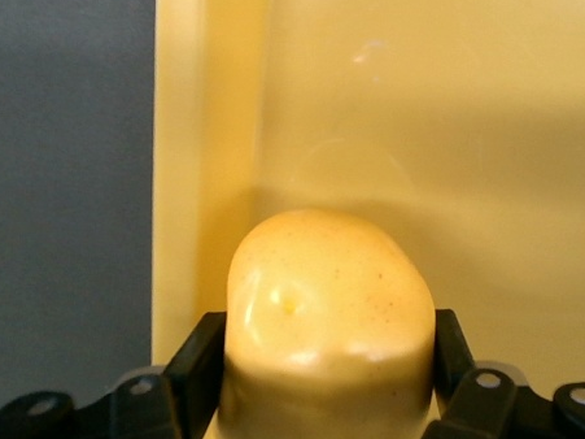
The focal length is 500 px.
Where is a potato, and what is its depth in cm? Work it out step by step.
Position in the image: (330, 331)
Endpoints: (226, 337), (432, 349)
Span in the image = sqrt((432 - 226)^2 + (349 - 337)^2) = 206 px
Actual span ≈ 5.4 cm
Depth = focal length * actual span / span in the image = 500 * 5.4 / 206 = 13.1 cm
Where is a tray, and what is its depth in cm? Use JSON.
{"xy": [501, 55], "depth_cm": 16.2}
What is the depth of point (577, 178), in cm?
17.1
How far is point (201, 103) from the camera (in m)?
0.146
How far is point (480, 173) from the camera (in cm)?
17.2
